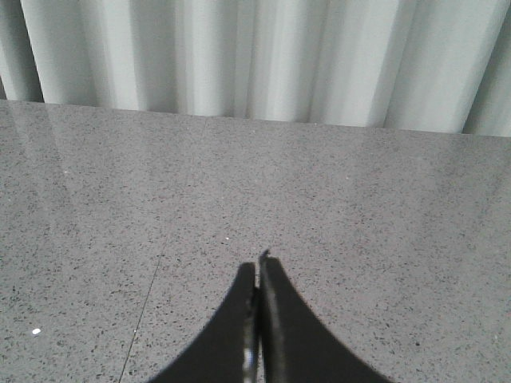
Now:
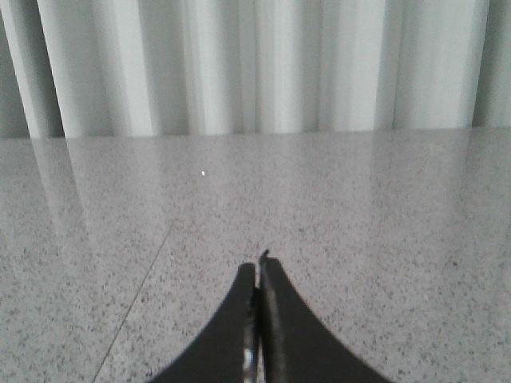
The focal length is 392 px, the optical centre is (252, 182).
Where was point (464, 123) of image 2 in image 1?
[456, 128]
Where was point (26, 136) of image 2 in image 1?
[4, 98]
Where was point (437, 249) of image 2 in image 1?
[405, 325]
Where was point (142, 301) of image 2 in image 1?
[130, 377]
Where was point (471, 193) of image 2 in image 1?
[446, 243]
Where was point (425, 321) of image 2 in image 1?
out of view
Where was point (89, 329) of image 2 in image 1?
out of view
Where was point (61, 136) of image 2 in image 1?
[41, 102]
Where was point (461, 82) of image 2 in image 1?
[461, 90]
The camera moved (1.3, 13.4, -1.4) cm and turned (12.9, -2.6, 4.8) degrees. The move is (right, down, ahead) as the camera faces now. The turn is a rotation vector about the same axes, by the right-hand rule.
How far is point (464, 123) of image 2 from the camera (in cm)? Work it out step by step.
In image 1: (456, 128)
Lens distortion: small
Corrected for the turn = (456, 128) rotated by (-12.9, 2.6, -4.8) degrees = (475, 198)
Disparity in y = 198 − 123 = 75 px
Pixels from centre = 198 − 182 = 16 px
Depth = (focal length × move down − pixels from centre × move ahead) ÷ disparity = (392 × 13.4 − 16 × (-1.4)) ÷ 75 = (5252.8 − (-22.4)) ÷ 75 = 5275.2 ÷ 75 = 70.3 cm
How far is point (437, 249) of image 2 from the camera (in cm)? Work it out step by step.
In image 1: (405, 325)
Lens distortion: small
Corrected for the turn = (405, 325) rotated by (-12.9, 2.6, -4.8) degrees = (462, 424)
Disparity in y = 424 − 249 = 175 px
Pixels from centre = 424 − 182 = 242 px
Depth = (focal length × move down − pixels from centre × move ahead) ÷ disparity = (392 × 13.4 − 242 × (-1.4)) ÷ 175 = (5252.8 − (-338.8)) ÷ 175 = 5591.6 ÷ 175 = 32.0 cm
